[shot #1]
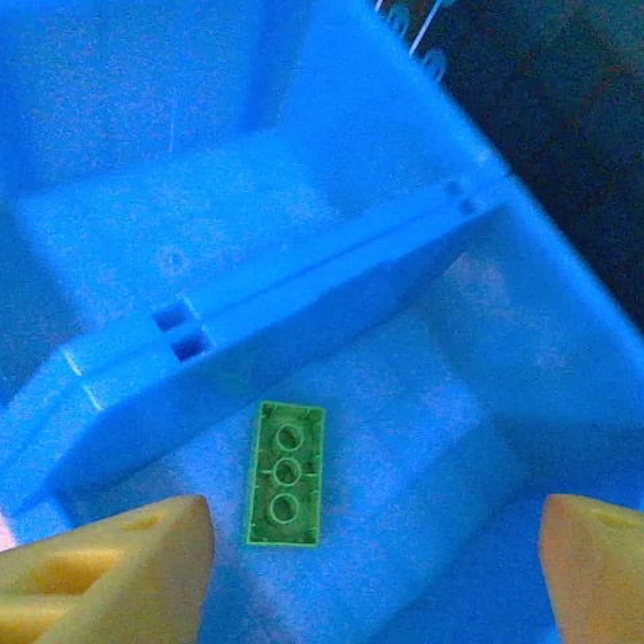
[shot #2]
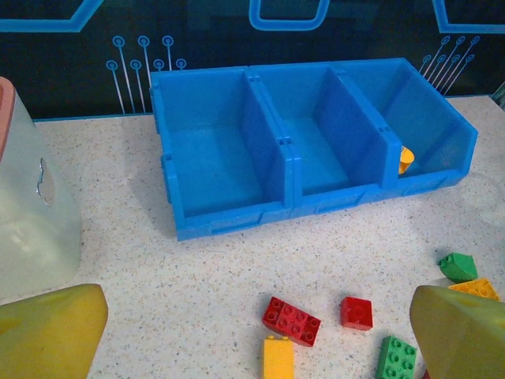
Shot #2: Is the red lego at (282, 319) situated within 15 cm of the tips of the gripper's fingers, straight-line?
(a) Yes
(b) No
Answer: b
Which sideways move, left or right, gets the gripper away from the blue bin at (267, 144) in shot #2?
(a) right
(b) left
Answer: b
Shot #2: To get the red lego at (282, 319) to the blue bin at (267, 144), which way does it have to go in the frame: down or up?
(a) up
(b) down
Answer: a
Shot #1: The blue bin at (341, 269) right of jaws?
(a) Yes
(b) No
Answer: b
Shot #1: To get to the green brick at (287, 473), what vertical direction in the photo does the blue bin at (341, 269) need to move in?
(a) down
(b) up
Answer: a
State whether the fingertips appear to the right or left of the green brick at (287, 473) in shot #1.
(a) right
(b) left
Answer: a
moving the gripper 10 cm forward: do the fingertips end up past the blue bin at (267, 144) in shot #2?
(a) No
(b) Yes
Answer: a
